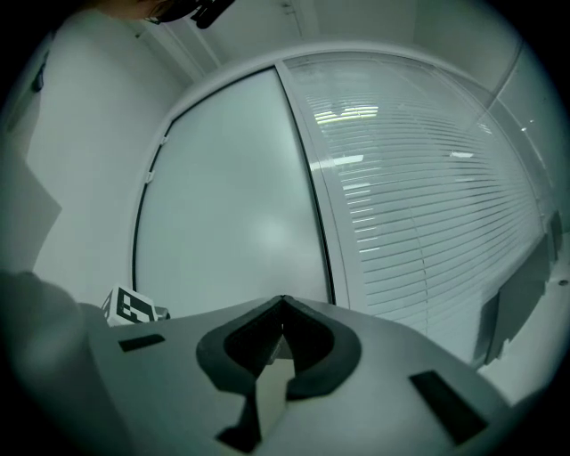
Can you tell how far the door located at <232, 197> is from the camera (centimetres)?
36.4 centimetres
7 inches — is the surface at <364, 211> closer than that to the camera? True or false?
false
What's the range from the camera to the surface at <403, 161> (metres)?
0.252 metres
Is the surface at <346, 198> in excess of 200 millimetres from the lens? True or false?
true
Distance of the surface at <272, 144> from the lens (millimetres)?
370 millimetres
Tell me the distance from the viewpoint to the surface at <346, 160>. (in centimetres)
28.7 centimetres
